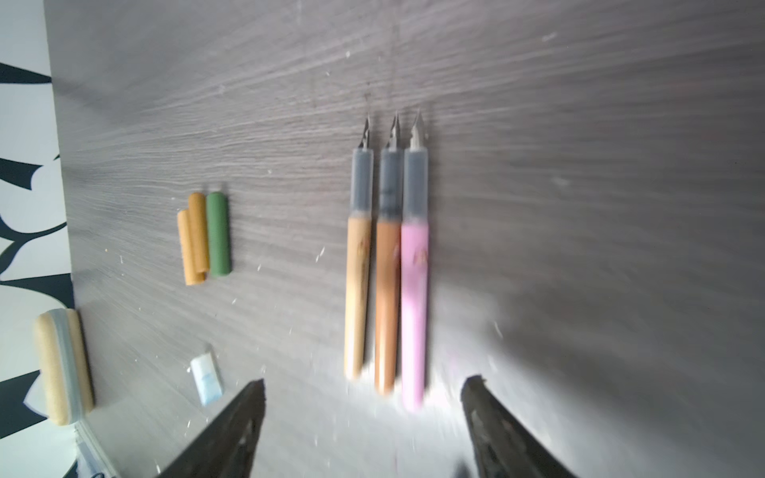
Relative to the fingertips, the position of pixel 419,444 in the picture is lower.
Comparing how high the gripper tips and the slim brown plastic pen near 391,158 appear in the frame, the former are lower.
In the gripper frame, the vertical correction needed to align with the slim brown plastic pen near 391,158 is 6 cm up.
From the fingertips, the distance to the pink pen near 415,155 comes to 9 cm.
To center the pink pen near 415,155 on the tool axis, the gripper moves 2 cm right and 7 cm up.
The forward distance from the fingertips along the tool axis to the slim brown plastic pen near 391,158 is 6 cm.
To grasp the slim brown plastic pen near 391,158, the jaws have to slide right.
